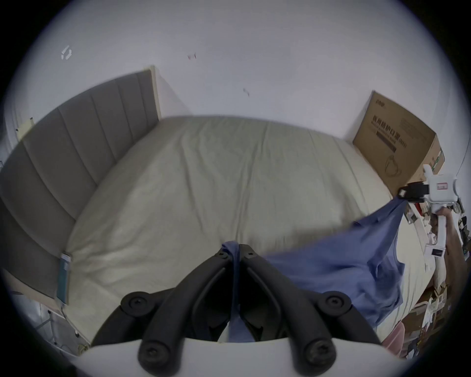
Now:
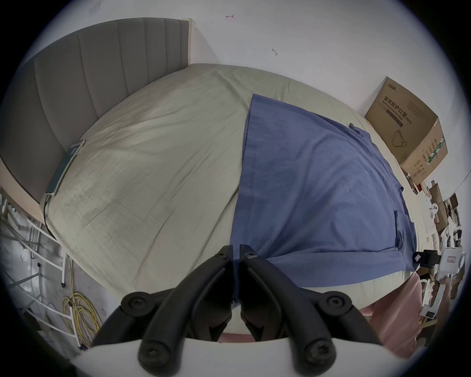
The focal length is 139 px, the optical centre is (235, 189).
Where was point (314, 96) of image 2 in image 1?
[293, 148]
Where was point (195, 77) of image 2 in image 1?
[157, 157]
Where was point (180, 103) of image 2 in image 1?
[137, 222]
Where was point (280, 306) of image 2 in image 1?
on the gripper
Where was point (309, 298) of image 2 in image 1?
on the gripper
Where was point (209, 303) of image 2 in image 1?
on the gripper
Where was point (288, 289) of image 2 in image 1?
on the gripper
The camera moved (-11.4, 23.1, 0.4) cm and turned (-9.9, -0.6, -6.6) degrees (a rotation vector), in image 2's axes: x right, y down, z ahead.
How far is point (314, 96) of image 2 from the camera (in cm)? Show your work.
Same point in image 1: (293, 148)
Lens distortion: too large to triangulate
Estimated depth: about 55.5 cm
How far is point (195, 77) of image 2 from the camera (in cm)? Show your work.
Same point in image 1: (157, 157)
Lens distortion: too large to triangulate
Estimated depth: about 45.3 cm
